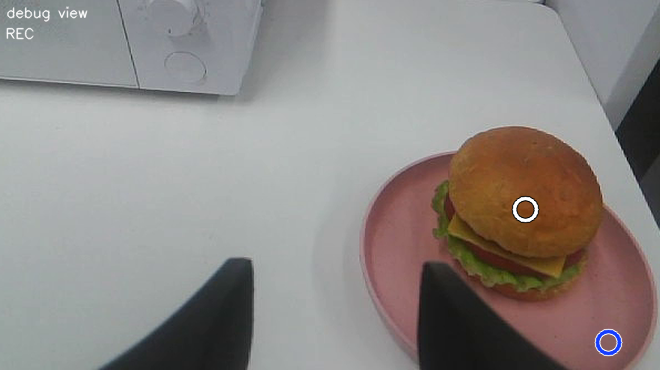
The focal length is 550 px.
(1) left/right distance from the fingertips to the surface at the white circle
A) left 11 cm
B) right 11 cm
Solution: B)
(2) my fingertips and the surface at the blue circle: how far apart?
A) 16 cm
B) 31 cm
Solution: B)
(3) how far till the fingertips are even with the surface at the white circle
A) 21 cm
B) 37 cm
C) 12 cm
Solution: A)
